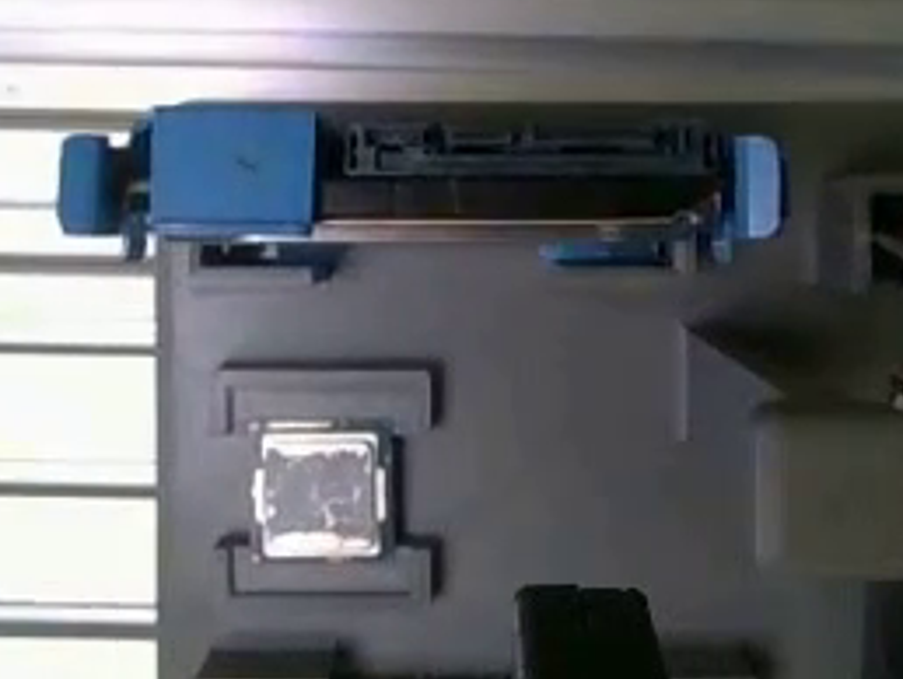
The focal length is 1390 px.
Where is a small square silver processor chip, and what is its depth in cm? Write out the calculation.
Position in the image: (323, 477)
Endpoints: (253, 493), (386, 493)
Span in pixels = 386 - 253 = 133 px
True span ≈ 3.4 cm
Distance from the camera = focal length · true span / span in pixels = 1390 · 3.4 / 133 = 35.5 cm
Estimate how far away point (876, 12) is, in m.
0.378
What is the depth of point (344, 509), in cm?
35.8
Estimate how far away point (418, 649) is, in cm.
37.1
